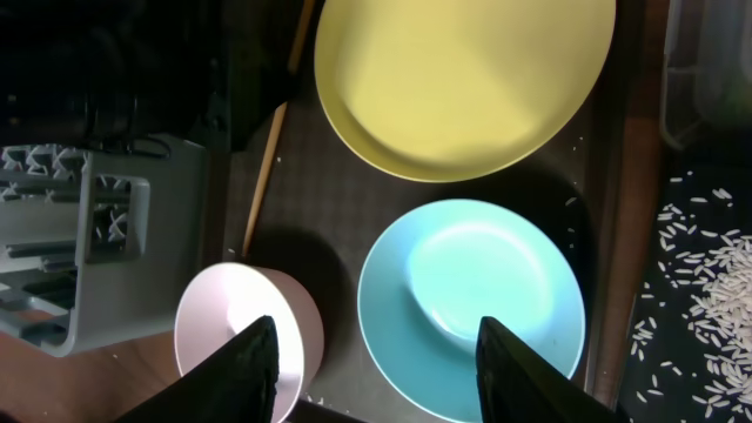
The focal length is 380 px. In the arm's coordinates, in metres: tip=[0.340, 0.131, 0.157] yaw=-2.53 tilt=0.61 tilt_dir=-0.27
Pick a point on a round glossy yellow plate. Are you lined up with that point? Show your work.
Round glossy yellow plate: at (455, 78)
Going straight down, the gripper lands at: (476, 274)
Error right in the image ~ -0.014 m
Error up in the image ~ 0.127 m
Image right, in the arm's axes = (cos(yaw), sin(yaw)) = (cos(-2.53), sin(-2.53)) = (-0.819, -0.574)
Image up, in the arm's axes = (-sin(yaw), cos(yaw)) = (0.574, -0.819)
Move = error right * image right + error up * image up = -0.014 * (-0.819, -0.574) + 0.127 * (0.574, -0.819) = (0.084, -0.096) m
New position = tip + move = (0.340, 0.131) + (0.084, -0.096) = (0.424, 0.035) m
Distance to move = sqrt(0.084**2 + (-0.096)**2) = 0.128 m
Lined up (within 0.02 m)? 0.128 >= 0.02, so no
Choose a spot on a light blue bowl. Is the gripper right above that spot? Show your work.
Light blue bowl: at (465, 264)
Going straight down, the gripper lands at: (476, 274)
Error right in the image ~ -0.007 m
Error up in the image ~ 0.005 m
Image right, in the arm's axes = (cos(yaw), sin(yaw)) = (cos(-2.53), sin(-2.53)) = (-0.819, -0.574)
Image up, in the arm's axes = (-sin(yaw), cos(yaw)) = (0.574, -0.819)
Move = error right * image right + error up * image up = -0.007 * (-0.819, -0.574) + 0.005 * (0.574, -0.819) = (0.009, 0.000) m
New position = tip + move = (0.340, 0.131) + (0.009, 0.000) = (0.349, 0.131) m
Distance to move = sqrt(0.009**2 + 0.000**2) = 0.009 m
Lined up (within 0.02 m)? 0.009 < 0.02, so yes
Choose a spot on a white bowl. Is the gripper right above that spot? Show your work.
White bowl: at (236, 293)
Going straight down, the gripper lands at: (476, 274)
Error right in the image ~ -0.186 m
Error up in the image ~ -0.026 m
Image right, in the arm's axes = (cos(yaw), sin(yaw)) = (cos(-2.53), sin(-2.53)) = (-0.819, -0.574)
Image up, in the arm's axes = (-sin(yaw), cos(yaw)) = (0.574, -0.819)
Move = error right * image right + error up * image up = -0.186 * (-0.819, -0.574) + (-0.026) * (0.574, -0.819) = (0.137, 0.128) m
New position = tip + move = (0.340, 0.131) + (0.137, 0.128) = (0.477, 0.259) m
Distance to move = sqrt(0.137**2 + 0.128**2) = 0.187 m
Lined up (within 0.02 m)? 0.187 >= 0.02, so no
